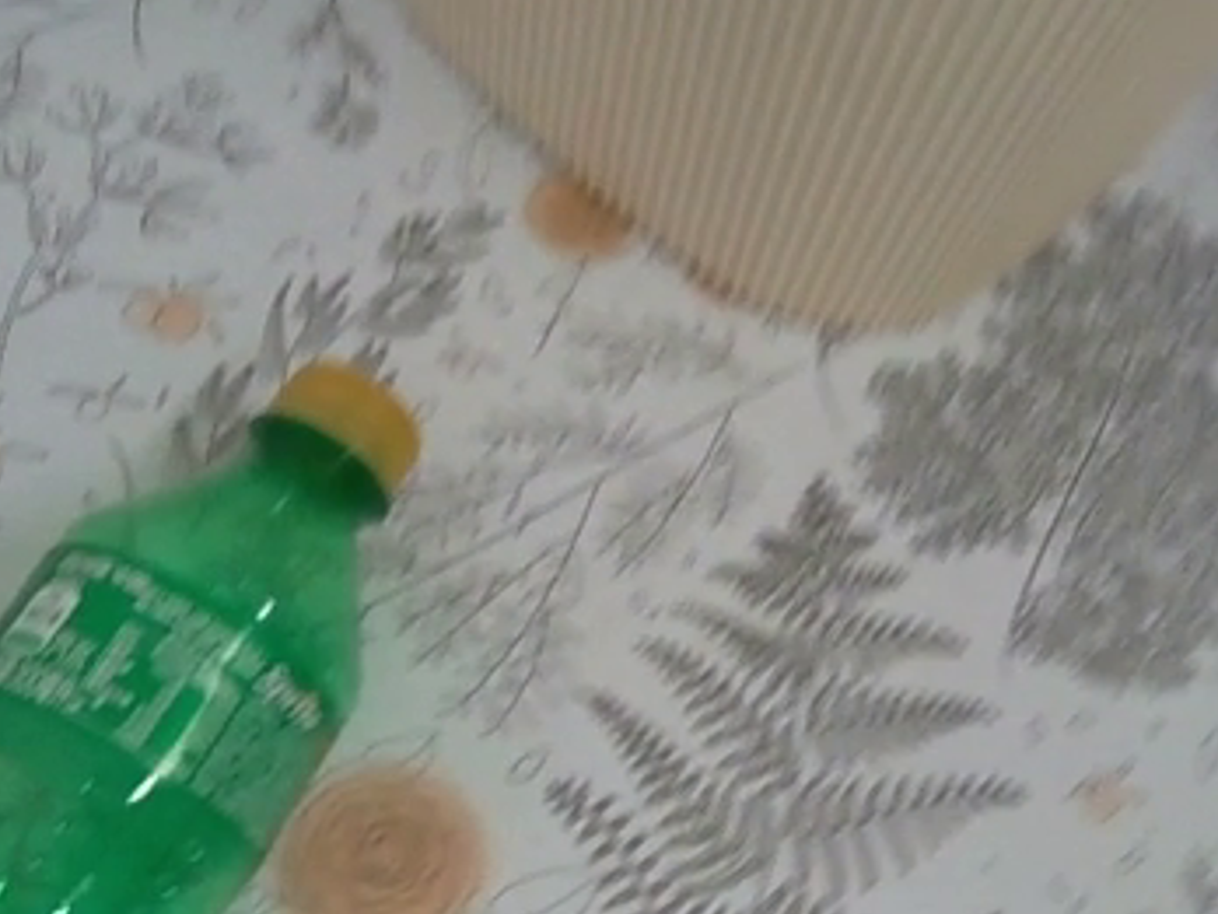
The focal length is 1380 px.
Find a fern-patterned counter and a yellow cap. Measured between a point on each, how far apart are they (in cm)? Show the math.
Fern-patterned counter: pixel (694, 838), depth ≈ 29.1 cm
Yellow cap: pixel (351, 418), depth ≈ 26.8 cm
Offset in the image plane ≈ 10.8 cm
Depth offset = 29.1 − 26.8 = 2.3 cm
Total distance = √(offset in the image plane² + depth offset²) = √(10.8² + 2.3²) = 11.0 cm
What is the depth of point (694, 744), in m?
0.30
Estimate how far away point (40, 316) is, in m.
0.32
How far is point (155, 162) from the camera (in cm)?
33.8
